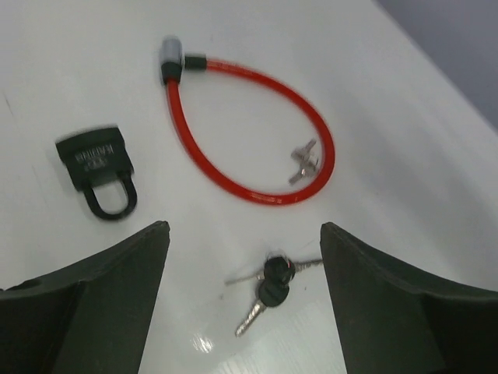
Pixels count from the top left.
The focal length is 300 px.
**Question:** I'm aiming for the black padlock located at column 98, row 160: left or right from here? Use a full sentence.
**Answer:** Relative to the end effector, the black padlock located at column 98, row 160 falls on the left.

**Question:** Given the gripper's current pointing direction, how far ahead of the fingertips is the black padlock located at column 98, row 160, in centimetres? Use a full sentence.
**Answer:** In the pointing direction, the distance still to close between the jaws and the black padlock located at column 98, row 160 is 12 centimetres.

